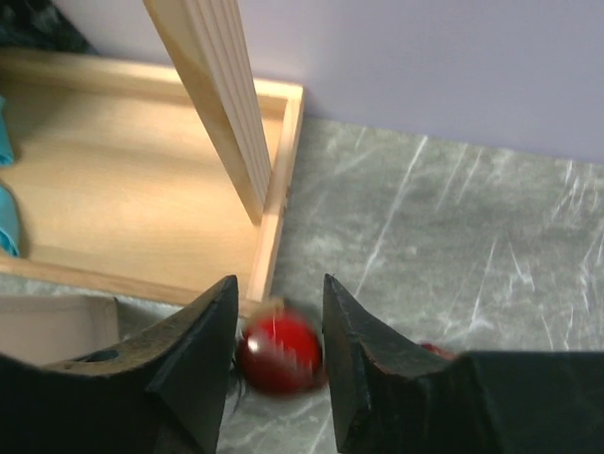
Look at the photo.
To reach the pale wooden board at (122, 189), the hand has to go left.
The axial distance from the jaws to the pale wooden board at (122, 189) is 23.3 centimeters.
